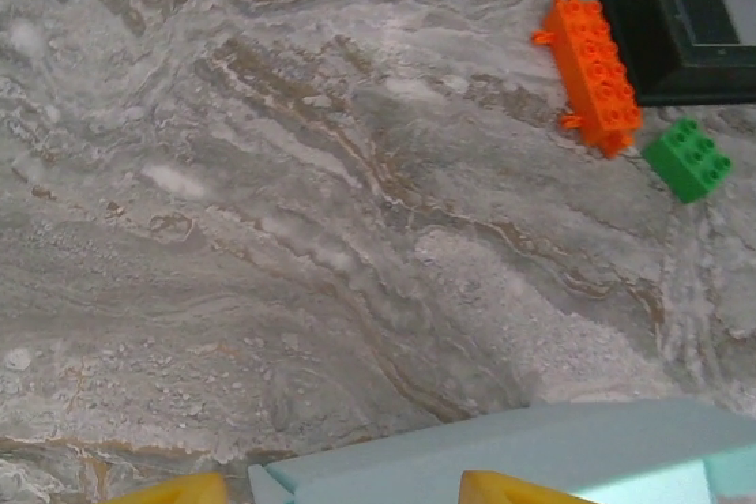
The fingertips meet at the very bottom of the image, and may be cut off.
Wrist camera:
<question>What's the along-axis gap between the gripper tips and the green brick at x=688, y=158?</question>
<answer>around 28.3 centimeters</answer>
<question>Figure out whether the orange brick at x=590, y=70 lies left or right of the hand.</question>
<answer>right</answer>
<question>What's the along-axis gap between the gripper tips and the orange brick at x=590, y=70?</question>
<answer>around 30.5 centimeters</answer>
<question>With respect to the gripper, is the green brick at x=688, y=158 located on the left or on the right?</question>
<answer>right</answer>
